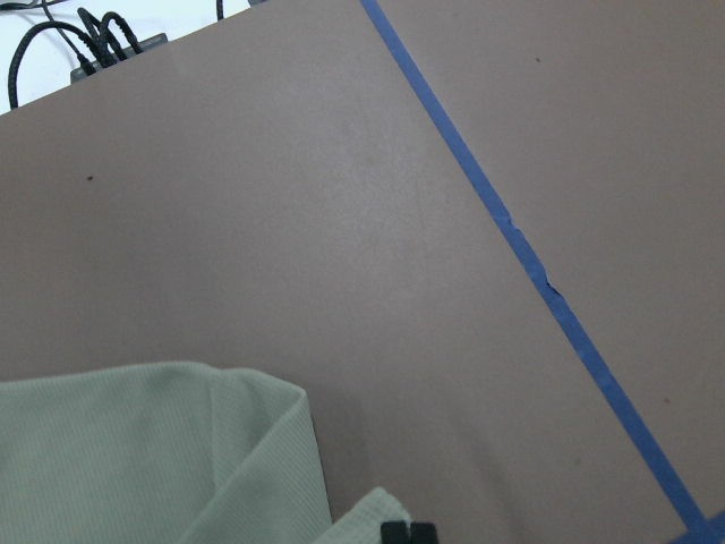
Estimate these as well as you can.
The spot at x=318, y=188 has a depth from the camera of 12in.
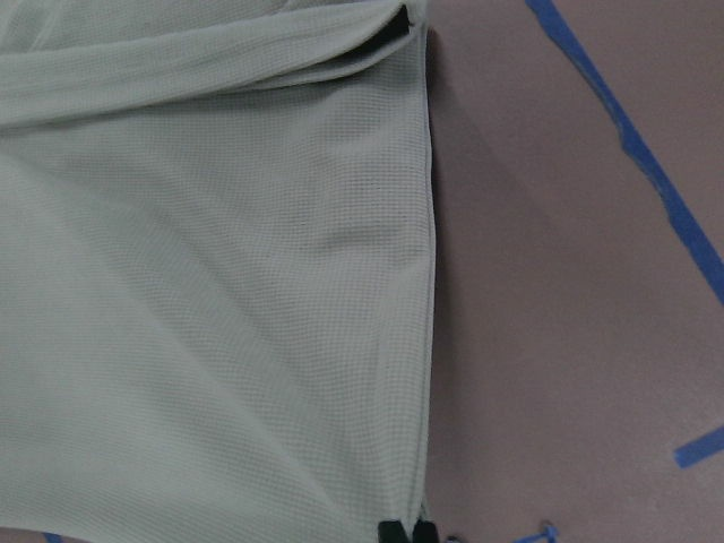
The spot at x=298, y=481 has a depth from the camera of 8in.
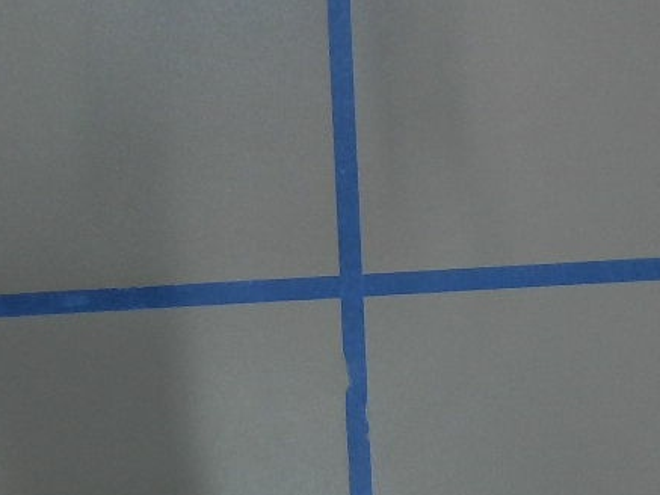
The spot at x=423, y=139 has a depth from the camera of 12in.
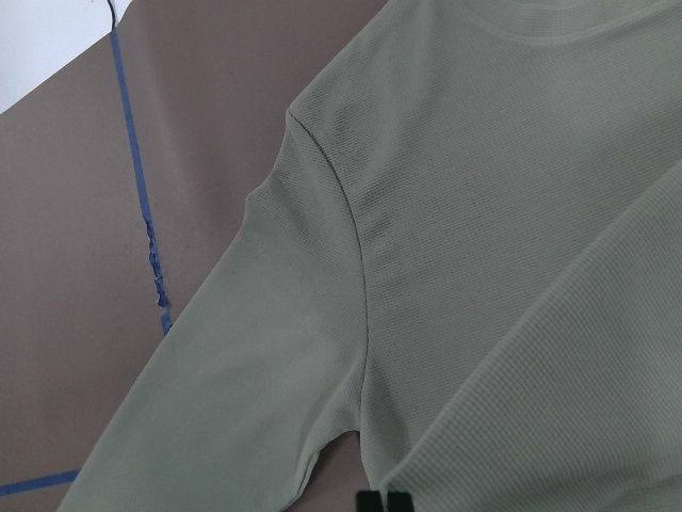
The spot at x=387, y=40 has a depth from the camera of 14in.
